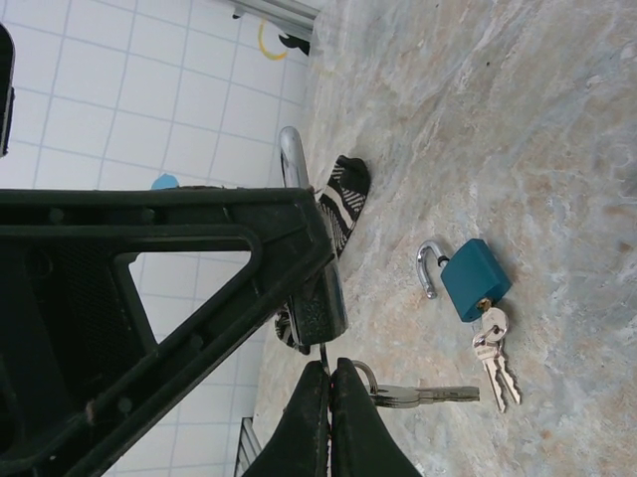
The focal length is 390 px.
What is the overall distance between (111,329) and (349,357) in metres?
0.288

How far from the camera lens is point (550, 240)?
0.639 ft

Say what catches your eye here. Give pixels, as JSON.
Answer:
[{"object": "key", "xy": [323, 351]}]

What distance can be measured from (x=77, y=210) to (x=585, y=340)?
197 millimetres

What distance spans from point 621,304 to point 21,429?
0.200 meters

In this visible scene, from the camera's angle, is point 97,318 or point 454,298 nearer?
point 97,318

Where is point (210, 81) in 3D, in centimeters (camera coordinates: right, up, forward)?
(-19.3, 27.2, 67.0)

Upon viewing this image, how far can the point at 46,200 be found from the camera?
0.224 ft

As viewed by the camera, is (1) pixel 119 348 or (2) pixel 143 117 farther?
(2) pixel 143 117

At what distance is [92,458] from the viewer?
62 millimetres

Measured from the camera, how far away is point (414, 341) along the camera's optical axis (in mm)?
283

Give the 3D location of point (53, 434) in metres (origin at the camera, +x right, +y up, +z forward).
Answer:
(-0.044, -0.032, 0.064)

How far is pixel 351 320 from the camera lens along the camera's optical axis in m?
0.377

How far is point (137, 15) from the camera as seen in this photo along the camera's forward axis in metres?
0.625

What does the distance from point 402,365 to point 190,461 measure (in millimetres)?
544

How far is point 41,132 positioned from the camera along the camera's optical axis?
1.892 feet

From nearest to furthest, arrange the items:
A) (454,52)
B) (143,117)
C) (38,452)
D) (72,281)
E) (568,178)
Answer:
(38,452) → (72,281) → (568,178) → (454,52) → (143,117)

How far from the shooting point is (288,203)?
77 mm
